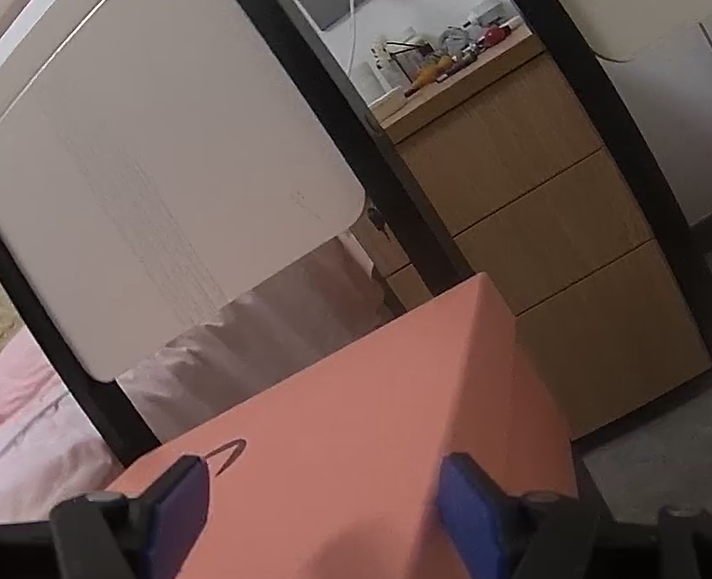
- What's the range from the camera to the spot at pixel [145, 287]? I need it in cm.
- Close to 45.6 centimetres.
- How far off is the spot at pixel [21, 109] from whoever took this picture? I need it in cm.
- That's 44.0 centimetres.
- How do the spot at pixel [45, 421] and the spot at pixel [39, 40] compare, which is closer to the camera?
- The spot at pixel [39, 40] sits closer.
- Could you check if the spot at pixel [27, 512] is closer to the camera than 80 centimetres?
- yes
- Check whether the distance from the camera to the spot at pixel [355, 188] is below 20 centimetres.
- no
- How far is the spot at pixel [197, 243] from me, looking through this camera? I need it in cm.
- It's about 43.2 centimetres away.
